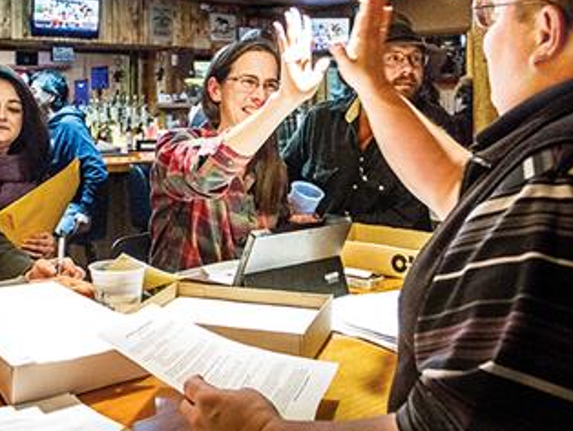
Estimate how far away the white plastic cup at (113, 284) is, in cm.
143.7
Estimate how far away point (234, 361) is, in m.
1.11
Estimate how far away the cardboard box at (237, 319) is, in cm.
131.6
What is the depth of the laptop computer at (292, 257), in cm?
153.2
